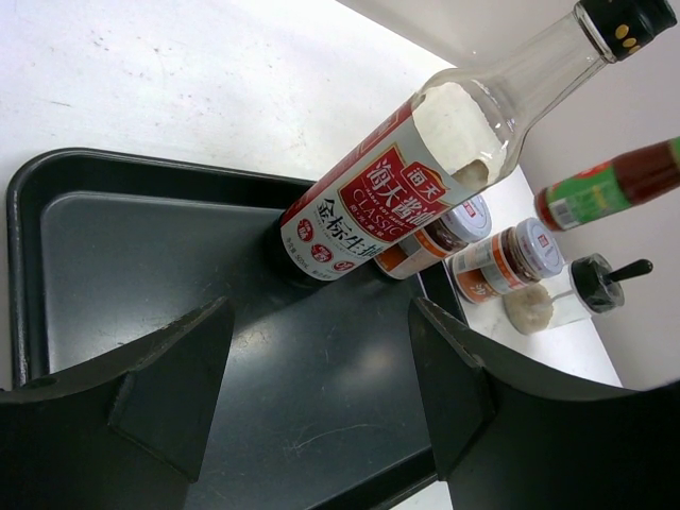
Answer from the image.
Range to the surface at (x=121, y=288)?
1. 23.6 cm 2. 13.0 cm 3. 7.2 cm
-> 1
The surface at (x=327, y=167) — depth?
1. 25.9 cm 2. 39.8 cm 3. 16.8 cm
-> 2
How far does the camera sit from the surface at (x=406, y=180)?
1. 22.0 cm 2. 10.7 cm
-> 1
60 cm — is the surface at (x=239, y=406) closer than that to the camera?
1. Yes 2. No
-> 1
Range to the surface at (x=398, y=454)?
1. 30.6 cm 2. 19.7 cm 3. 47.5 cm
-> 1
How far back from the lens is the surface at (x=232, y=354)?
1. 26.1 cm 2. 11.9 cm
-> 1
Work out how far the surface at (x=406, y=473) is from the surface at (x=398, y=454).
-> 1.6 cm
